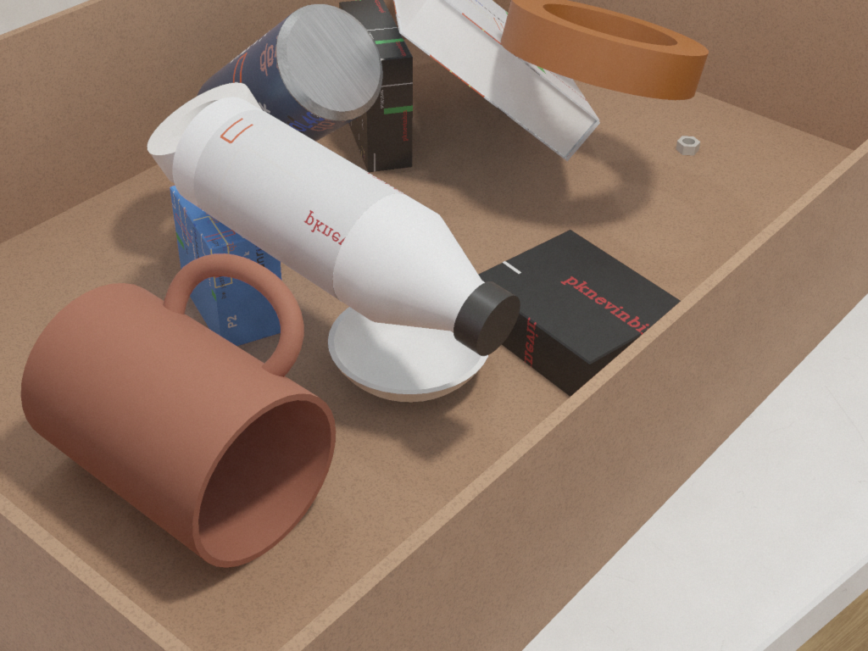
[request] Determine whether the can near (309, 70) is located at a distance greater than 43 in from the camera. Yes or no?
[reply] no
[request] Compute the depth of the nut near (687, 146) in camera coordinates.
[reply] 32 in
[request] Between the can near (309, 70) and pixel (539, 562), how far is it?
[reply] 12 in
